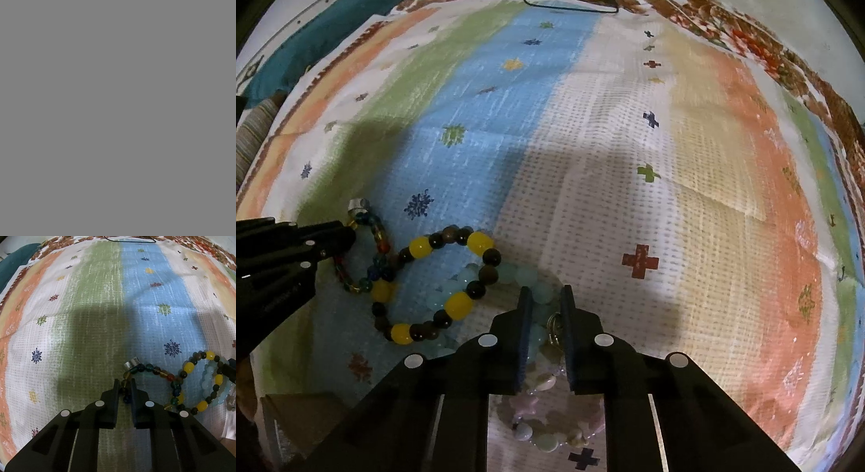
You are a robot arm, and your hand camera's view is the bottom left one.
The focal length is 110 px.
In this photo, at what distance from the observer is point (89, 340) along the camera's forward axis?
13.5 centimetres

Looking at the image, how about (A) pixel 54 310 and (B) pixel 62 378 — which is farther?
(A) pixel 54 310

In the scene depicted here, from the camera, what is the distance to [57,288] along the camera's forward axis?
173 mm

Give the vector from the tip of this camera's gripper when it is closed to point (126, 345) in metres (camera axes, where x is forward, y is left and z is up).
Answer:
(0.001, -0.003, 0.047)

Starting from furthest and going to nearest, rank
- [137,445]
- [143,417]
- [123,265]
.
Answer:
1. [123,265]
2. [137,445]
3. [143,417]

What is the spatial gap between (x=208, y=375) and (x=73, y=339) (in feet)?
0.600

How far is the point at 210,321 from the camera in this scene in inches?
5.11

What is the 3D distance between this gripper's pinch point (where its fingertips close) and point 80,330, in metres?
0.089

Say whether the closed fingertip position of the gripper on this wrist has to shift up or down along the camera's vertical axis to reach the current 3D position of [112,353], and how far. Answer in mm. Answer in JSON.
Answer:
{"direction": "up", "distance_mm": 38}

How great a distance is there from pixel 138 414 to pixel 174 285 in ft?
0.679

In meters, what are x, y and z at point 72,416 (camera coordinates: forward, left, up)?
(0.066, 0.033, -0.044)

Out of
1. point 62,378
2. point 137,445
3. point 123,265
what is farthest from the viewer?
point 123,265

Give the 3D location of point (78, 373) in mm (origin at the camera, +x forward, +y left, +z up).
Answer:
(122, 46, -22)

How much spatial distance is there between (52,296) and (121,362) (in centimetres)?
18.1

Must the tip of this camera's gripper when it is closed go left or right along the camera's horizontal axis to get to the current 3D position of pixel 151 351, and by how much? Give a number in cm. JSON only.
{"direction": "right", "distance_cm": 3.1}

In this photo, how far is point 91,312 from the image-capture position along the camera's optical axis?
147 mm

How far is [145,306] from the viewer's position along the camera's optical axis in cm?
14.4

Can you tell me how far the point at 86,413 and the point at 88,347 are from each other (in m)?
0.082

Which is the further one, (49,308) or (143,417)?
(49,308)

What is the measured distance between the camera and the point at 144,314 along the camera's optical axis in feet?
0.461

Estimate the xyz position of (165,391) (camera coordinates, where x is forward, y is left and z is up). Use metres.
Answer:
(0.112, -0.053, -0.042)

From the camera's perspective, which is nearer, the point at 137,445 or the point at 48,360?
the point at 137,445

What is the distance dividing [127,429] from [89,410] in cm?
6.0

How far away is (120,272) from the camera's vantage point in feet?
0.565

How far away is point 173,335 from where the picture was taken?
0.424ft

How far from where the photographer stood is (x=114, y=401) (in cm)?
8.3

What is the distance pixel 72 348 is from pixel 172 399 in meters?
0.134
